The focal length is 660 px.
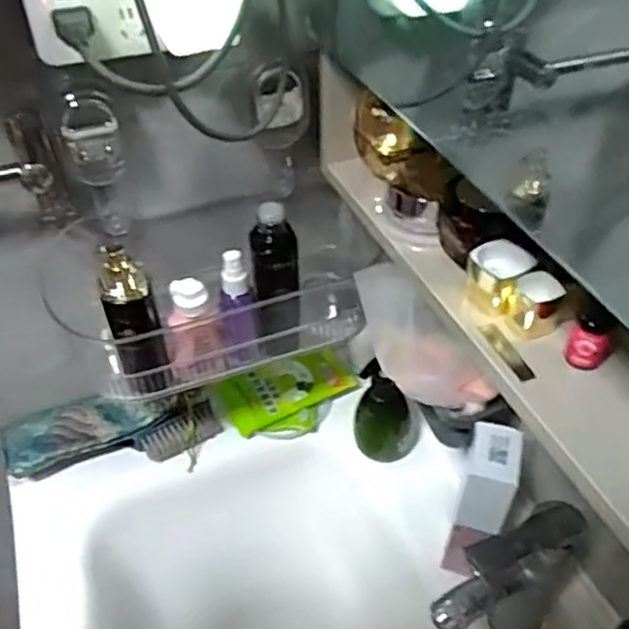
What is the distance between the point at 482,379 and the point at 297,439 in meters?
0.291

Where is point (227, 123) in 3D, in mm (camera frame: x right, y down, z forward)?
(-80, -174, 626)

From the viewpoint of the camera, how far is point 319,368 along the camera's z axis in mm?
814

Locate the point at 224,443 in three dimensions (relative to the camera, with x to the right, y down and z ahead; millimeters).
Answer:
(-106, 152, 767)

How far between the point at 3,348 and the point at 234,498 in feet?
0.980

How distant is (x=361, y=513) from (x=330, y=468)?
0.069 metres

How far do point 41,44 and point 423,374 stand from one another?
15.67 inches

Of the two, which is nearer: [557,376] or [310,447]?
[557,376]

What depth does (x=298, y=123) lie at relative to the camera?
62.8cm

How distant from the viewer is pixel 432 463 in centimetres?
74.9

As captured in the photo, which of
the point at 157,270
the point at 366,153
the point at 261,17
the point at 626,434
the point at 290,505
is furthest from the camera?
the point at 290,505

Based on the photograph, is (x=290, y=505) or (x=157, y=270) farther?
(x=290, y=505)

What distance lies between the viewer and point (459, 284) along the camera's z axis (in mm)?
522

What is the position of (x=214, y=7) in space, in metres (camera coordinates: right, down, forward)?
(-0.072, -0.220, 0.494)

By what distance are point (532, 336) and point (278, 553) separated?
458 mm

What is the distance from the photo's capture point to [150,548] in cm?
75.5

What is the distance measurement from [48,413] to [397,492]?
408mm

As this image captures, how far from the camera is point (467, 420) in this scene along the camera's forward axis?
58.1 cm

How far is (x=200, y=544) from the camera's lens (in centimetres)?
76.5

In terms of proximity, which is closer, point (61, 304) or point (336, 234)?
point (61, 304)

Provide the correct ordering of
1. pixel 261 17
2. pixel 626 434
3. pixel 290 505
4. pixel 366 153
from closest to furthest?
pixel 626 434 → pixel 261 17 → pixel 366 153 → pixel 290 505

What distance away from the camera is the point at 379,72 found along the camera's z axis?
645 mm

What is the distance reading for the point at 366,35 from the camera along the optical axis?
0.593 meters
